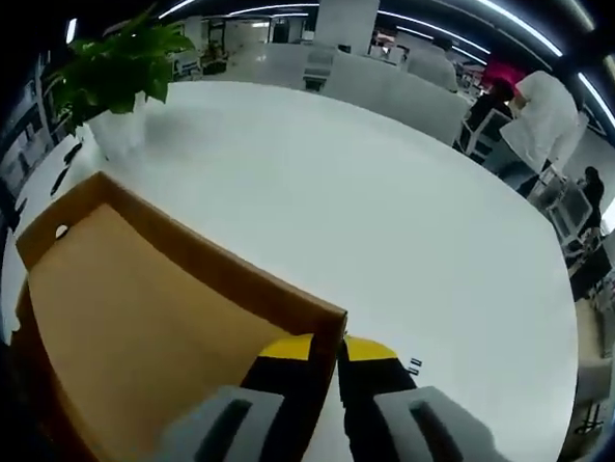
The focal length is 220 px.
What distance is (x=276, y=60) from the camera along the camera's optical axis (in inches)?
45.63

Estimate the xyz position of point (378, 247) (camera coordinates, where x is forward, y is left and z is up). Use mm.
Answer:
(255, -85, -20)

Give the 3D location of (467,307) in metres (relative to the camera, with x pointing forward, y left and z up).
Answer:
(0.210, -0.201, -0.095)

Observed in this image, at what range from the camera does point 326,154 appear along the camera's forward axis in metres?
0.37

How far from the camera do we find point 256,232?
0.830ft

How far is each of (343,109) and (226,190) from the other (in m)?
0.43

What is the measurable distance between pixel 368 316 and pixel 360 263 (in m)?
0.06

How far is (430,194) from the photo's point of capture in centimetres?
33.8

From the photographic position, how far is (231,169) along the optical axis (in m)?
0.32

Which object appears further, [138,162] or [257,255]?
[138,162]

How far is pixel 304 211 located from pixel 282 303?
169mm

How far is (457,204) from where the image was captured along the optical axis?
336 millimetres

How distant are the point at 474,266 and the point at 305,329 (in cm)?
27.5

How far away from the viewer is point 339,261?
23.8 centimetres

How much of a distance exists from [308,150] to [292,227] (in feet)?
0.60

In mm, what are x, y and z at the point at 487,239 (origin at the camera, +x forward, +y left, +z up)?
(290, -317, -11)

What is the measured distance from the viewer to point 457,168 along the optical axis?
428 mm

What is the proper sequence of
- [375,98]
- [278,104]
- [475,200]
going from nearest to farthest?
1. [475,200]
2. [278,104]
3. [375,98]

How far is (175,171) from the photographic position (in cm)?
31.5

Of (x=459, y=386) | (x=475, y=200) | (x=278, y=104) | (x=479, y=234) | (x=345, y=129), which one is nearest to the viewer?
(x=459, y=386)

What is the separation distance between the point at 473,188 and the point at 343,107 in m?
0.41

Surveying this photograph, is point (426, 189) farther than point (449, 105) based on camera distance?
No

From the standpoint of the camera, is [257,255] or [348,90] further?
[348,90]
